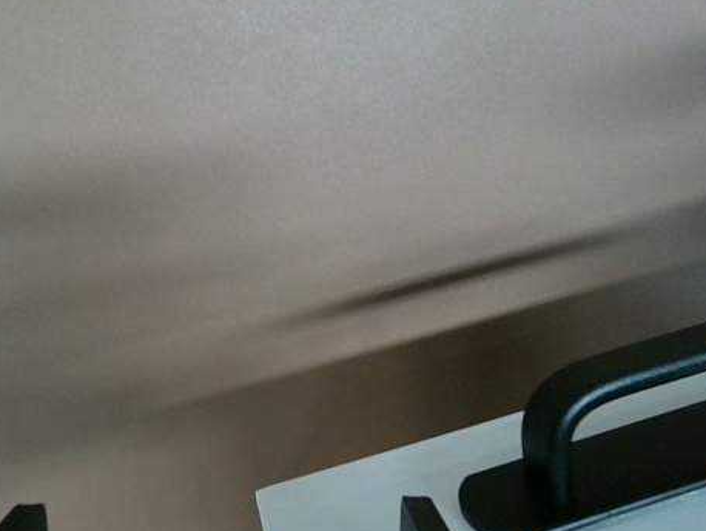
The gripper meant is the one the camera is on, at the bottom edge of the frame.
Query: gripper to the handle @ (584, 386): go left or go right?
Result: Right.
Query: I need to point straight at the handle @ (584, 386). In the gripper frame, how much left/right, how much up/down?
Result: 10.0 centimetres to the right, 3.4 centimetres up.
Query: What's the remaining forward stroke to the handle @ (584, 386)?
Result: Approximately 0.5 centimetres.
